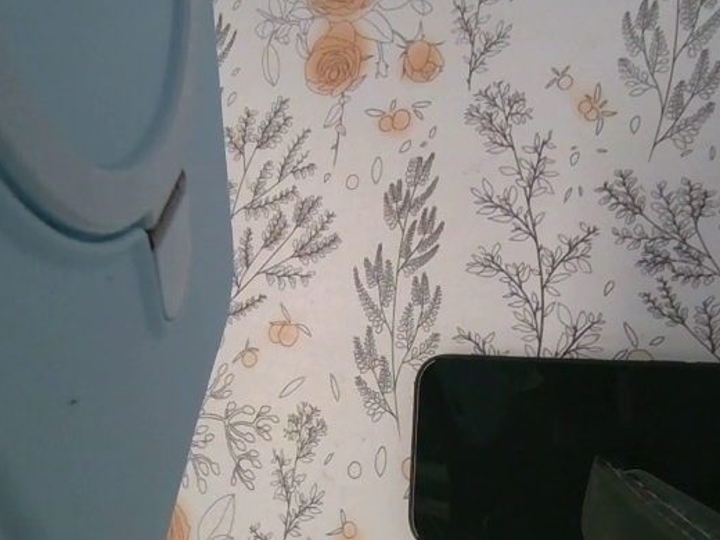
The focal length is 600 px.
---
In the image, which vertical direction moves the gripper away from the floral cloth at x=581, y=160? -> down
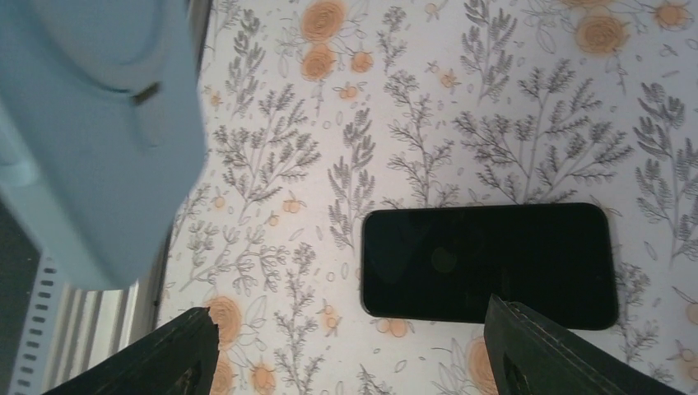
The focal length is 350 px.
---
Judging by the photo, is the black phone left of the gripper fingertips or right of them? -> right
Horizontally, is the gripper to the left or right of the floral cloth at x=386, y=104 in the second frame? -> left
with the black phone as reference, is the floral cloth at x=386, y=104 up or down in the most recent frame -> up
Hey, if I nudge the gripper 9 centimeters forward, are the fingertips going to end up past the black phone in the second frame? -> no
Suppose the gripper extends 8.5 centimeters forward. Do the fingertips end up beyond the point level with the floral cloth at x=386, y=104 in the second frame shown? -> no
